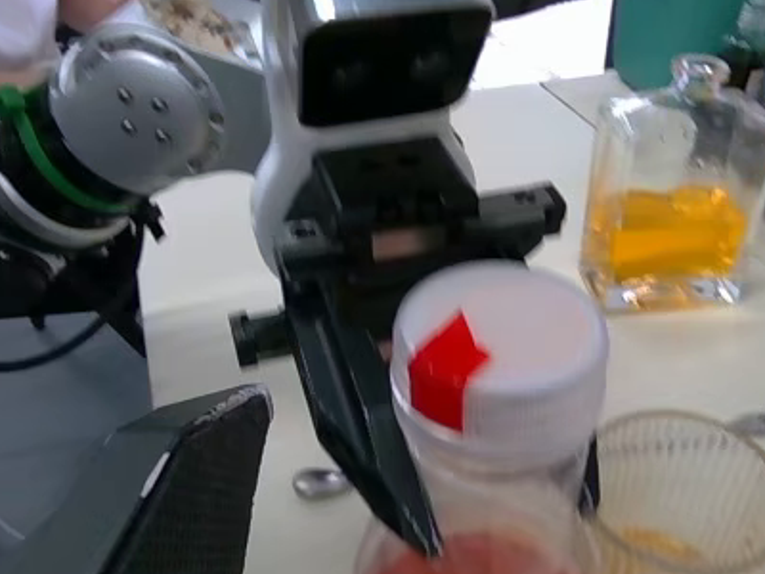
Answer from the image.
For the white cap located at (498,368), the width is 3 centimeters.
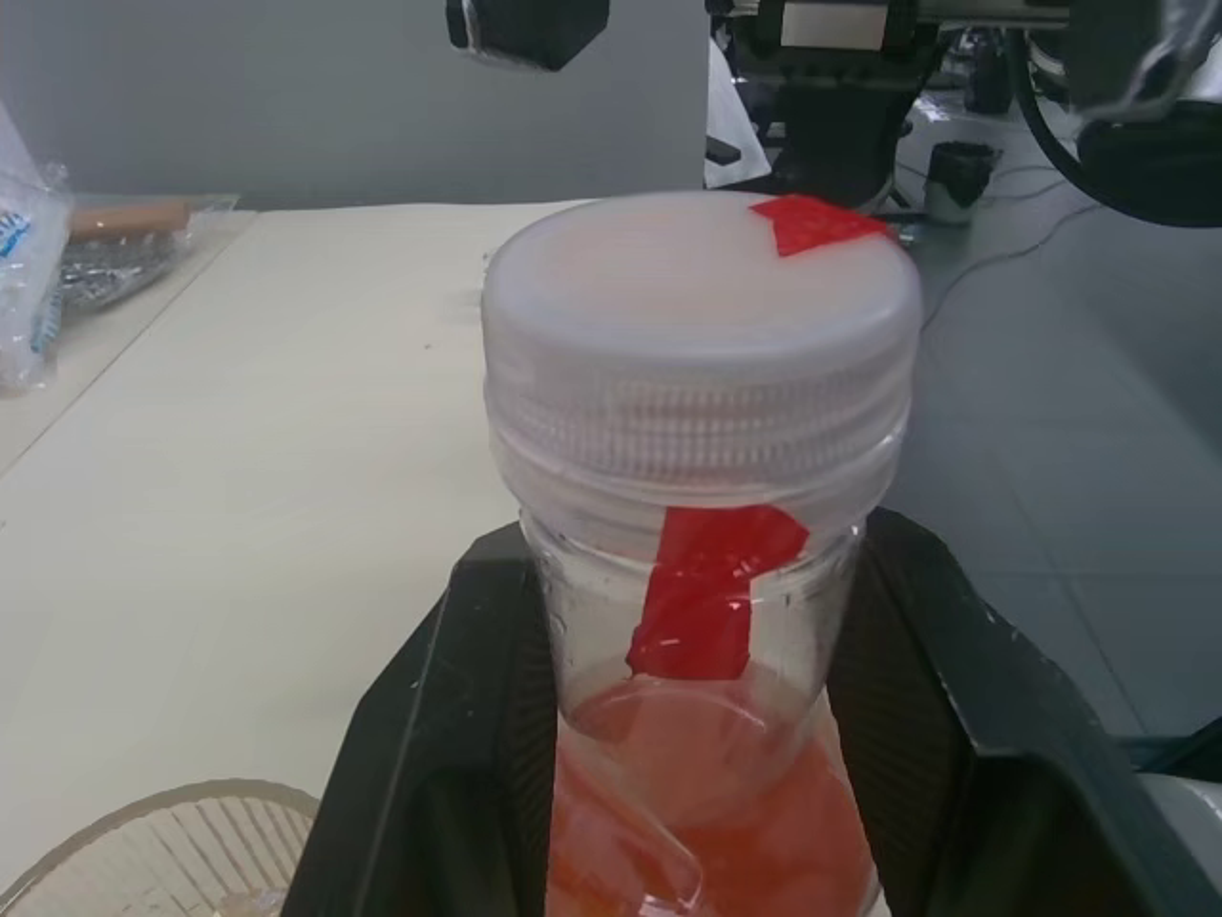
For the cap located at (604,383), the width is 3 centimeters.
